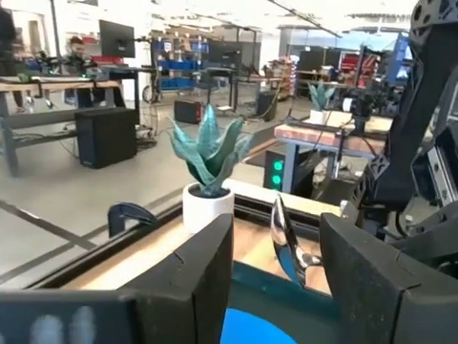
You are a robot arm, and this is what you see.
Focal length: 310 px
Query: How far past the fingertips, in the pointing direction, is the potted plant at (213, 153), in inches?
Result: about 16.6 in
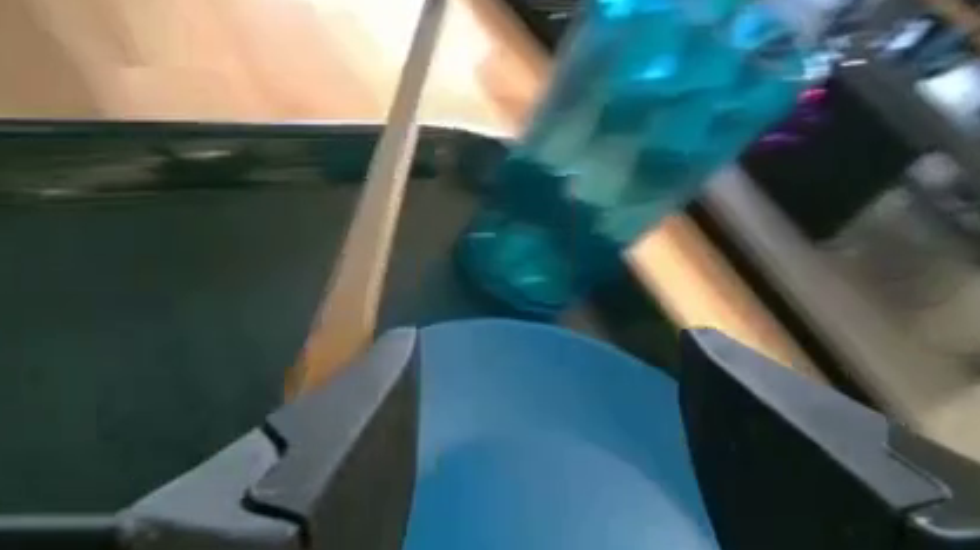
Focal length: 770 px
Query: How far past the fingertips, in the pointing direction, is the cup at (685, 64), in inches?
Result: about 6.8 in
